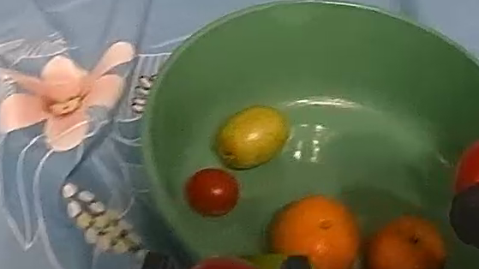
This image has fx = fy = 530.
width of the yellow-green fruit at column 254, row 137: 33 millimeters
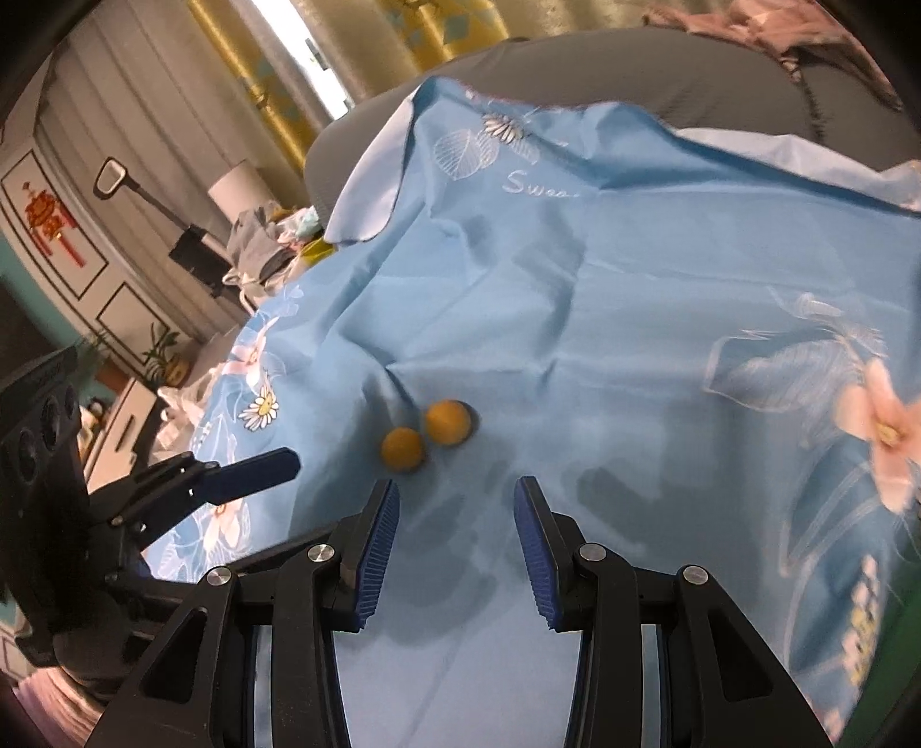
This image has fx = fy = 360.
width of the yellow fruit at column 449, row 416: 27 millimeters
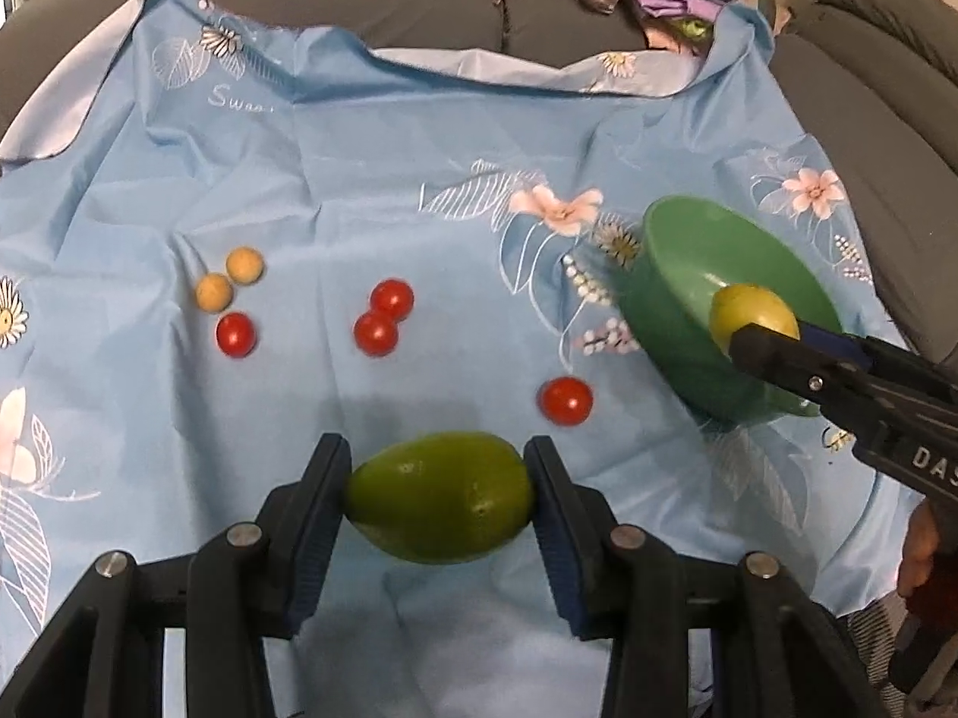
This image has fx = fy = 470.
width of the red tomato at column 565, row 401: 34 millimeters
